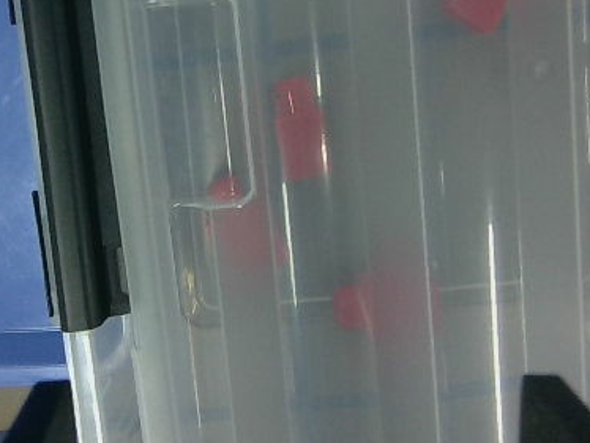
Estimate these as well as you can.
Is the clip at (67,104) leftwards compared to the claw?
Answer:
yes
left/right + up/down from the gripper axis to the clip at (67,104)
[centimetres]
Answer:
Move 7.6 centimetres left and 5.4 centimetres up.
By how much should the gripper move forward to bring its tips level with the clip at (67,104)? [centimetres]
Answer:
About 11.8 centimetres along the axis.
